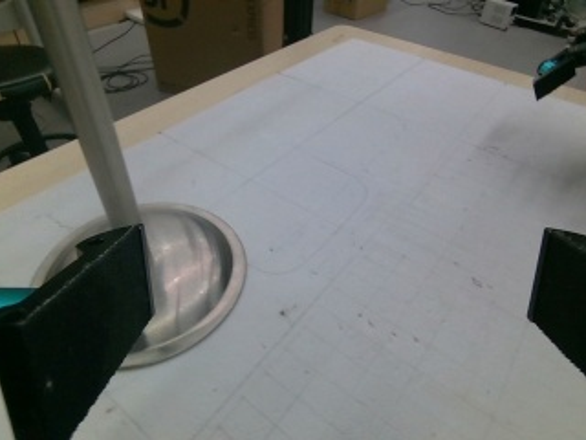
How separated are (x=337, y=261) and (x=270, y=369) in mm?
99

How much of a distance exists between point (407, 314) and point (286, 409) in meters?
0.10

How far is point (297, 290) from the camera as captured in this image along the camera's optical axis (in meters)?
0.28

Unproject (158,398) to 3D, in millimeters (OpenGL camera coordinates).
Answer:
(-75, -100, -222)

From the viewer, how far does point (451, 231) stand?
0.33 m

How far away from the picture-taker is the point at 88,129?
0.665ft

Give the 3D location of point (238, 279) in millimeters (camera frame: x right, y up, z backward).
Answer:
(-38, -42, -282)

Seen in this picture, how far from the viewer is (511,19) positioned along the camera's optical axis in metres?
2.85

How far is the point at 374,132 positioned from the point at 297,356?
280mm

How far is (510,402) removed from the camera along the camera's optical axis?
0.745 feet

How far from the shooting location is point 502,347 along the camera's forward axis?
0.830 ft

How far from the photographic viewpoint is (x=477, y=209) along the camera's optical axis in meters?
0.35

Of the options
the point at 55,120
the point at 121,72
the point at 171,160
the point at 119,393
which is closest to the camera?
the point at 119,393

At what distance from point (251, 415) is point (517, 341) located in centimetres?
17.6

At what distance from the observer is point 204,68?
1.76m

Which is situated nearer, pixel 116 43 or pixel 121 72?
pixel 121 72

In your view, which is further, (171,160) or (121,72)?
(121,72)

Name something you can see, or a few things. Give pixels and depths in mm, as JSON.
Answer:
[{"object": "pole", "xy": [86, 110], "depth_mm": 196}]
